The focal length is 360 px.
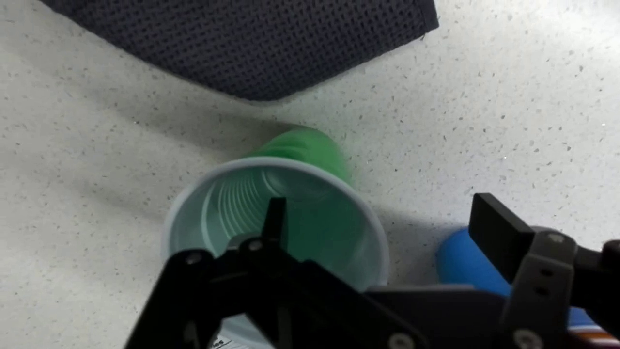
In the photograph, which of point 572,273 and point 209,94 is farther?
point 209,94

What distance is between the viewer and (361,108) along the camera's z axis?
235 mm

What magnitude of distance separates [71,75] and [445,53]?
24.8 centimetres

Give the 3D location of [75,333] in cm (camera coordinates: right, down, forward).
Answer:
(-21.9, 14.7, 32.9)

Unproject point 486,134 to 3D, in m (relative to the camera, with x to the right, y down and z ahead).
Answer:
(0.115, -0.026, 0.234)

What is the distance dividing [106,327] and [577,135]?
1.327 feet

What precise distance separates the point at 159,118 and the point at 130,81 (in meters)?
0.03

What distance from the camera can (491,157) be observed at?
9.43 inches

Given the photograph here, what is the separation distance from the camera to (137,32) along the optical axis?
18.2cm

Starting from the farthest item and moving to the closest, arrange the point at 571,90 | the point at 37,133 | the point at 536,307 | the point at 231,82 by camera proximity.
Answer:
the point at 37,133 > the point at 571,90 > the point at 231,82 > the point at 536,307

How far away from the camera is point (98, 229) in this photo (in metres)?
0.29

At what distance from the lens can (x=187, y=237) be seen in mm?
162

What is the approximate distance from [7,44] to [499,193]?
35.0 cm

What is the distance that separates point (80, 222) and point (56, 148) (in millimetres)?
62

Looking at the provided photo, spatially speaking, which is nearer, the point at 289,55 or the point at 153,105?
the point at 289,55

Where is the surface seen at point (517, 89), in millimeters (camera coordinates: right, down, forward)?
(129, -53, 223)

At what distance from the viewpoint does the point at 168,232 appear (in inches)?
5.86

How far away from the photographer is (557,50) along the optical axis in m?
0.21

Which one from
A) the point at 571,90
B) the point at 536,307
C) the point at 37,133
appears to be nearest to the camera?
the point at 536,307

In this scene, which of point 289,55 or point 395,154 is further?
point 395,154

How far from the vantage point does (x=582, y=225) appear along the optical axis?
25.1cm

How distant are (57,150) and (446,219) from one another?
291mm

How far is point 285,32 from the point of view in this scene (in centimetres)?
19.0
